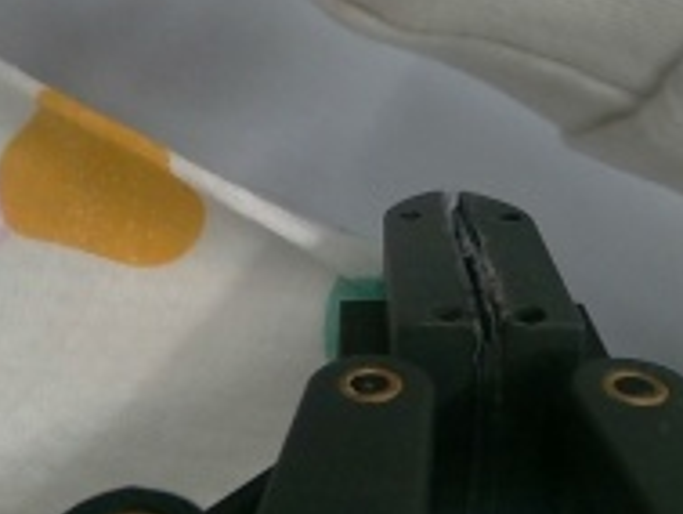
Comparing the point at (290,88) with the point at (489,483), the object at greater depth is the point at (290,88).
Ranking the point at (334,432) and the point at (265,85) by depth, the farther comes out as the point at (265,85).
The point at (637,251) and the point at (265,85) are 10 centimetres apart.
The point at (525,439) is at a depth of 8 centimetres.
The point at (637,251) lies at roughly 18 centimetres from the camera.
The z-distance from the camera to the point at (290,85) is 17 centimetres.
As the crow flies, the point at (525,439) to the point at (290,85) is 11 centimetres.
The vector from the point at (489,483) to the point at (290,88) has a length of 11 centimetres.
